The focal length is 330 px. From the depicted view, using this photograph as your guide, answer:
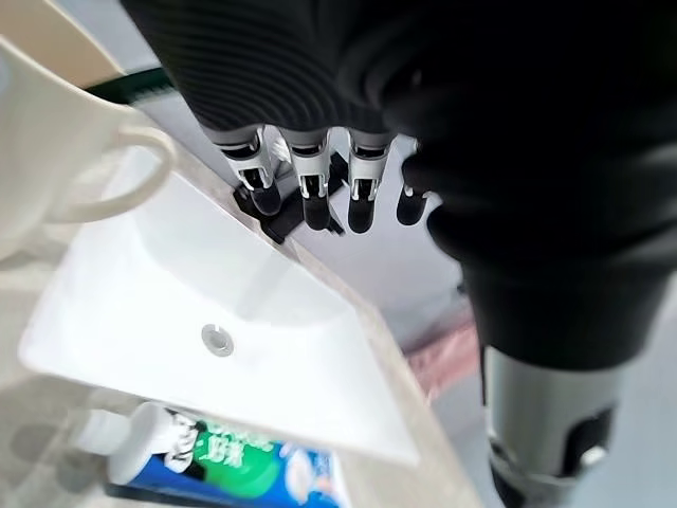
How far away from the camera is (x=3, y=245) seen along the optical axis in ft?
0.590

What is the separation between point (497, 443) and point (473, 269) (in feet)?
0.195

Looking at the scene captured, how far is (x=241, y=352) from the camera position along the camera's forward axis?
46.4 centimetres

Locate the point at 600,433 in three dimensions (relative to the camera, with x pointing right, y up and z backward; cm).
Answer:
(6.2, -3.9, -8.0)

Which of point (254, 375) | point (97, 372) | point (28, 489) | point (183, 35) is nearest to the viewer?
point (183, 35)

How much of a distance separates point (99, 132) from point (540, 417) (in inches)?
8.36

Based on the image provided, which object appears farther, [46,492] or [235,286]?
[235,286]

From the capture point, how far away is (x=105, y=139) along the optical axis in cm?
16.5

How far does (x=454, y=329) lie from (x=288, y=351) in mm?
586

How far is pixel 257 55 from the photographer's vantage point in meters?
0.069

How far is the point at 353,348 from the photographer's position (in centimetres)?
57.2

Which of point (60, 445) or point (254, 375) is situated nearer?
point (60, 445)

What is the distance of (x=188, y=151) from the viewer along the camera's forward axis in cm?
46.0

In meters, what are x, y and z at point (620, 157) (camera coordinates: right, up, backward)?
(0.040, 0.017, -0.049)

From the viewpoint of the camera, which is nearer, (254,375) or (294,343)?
(254,375)

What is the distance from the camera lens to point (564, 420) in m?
0.081

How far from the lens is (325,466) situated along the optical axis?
0.277 metres

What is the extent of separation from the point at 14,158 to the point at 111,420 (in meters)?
0.138

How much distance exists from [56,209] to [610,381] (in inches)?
9.83

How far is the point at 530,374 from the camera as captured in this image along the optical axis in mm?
78

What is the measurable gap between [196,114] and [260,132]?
0.114 feet

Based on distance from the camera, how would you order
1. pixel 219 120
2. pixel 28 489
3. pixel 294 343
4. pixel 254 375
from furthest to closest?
1. pixel 294 343
2. pixel 254 375
3. pixel 28 489
4. pixel 219 120

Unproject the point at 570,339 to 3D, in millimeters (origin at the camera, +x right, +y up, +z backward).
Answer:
(45, -14, -67)
